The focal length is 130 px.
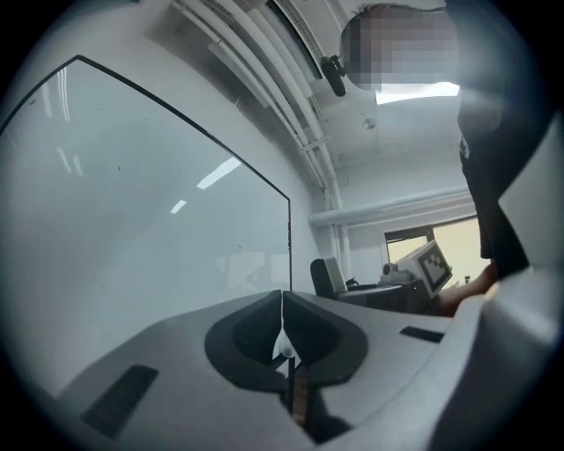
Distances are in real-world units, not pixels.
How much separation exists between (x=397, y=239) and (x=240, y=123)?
271.8 cm

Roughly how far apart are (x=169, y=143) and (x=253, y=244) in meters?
0.46

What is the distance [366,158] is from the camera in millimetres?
2202

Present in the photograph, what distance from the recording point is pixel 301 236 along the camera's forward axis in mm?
1789

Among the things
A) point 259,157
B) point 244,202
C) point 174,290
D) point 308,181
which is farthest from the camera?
point 308,181

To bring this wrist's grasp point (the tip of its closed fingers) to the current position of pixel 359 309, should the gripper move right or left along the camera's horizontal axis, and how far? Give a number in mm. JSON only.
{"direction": "right", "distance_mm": 37}

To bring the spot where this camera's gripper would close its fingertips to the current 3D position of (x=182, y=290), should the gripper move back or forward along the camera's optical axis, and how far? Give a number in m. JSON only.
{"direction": "forward", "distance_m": 0.163}

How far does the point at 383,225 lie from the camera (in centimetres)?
194.6

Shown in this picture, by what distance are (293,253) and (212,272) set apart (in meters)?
1.19

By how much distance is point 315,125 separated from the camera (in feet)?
4.34

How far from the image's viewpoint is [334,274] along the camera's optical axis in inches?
6.73

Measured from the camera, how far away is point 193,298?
291 millimetres

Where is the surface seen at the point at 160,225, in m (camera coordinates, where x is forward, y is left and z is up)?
(0.256, 0.295, 0.002)

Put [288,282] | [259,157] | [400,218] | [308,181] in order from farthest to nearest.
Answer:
[308,181]
[400,218]
[259,157]
[288,282]

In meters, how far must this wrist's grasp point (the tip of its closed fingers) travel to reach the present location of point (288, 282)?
0.66

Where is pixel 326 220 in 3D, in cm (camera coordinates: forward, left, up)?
(199.1, -67.4, 8.2)

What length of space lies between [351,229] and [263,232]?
2.02 meters

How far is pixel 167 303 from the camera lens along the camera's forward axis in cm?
23.2

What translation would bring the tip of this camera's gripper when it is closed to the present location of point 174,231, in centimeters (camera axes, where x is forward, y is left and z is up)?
(17.3, 28.4, 4.0)

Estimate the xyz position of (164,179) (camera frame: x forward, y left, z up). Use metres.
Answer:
(0.270, 0.310, 0.123)

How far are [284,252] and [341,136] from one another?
232.7cm

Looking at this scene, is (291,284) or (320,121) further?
(320,121)

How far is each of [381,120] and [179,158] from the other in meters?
2.66

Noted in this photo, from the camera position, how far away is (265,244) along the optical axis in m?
0.60

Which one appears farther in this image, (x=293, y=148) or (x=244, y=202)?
(x=293, y=148)

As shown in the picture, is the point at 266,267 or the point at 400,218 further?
the point at 400,218

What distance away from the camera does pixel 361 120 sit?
1.58 meters
